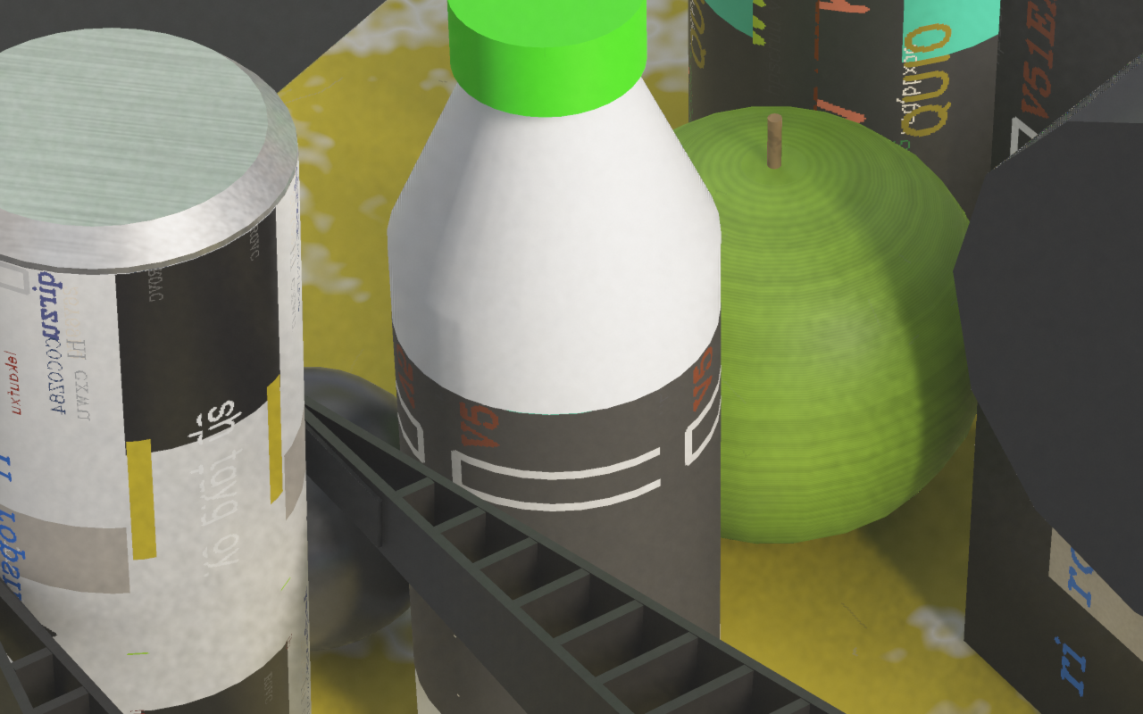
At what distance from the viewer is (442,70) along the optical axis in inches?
34.07

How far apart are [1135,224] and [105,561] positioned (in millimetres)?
238

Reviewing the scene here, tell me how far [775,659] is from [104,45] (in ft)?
0.677

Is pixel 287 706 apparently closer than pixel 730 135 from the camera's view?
Yes

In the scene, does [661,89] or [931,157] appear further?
[661,89]

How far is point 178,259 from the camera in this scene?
553 mm

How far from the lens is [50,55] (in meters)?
0.580

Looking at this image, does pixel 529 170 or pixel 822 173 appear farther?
pixel 822 173

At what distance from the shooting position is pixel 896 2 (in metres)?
0.759

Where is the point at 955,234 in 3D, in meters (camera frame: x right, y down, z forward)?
(0.067, -0.021, 0.727)

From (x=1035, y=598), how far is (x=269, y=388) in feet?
0.586

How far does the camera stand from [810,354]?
0.707 m

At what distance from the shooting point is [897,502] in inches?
28.93

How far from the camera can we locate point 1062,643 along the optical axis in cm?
70.5

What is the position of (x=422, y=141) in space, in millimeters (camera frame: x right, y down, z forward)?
(-30, -44, 848)

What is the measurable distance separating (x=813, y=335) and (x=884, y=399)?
1.8 centimetres

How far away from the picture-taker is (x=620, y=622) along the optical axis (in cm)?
58.2
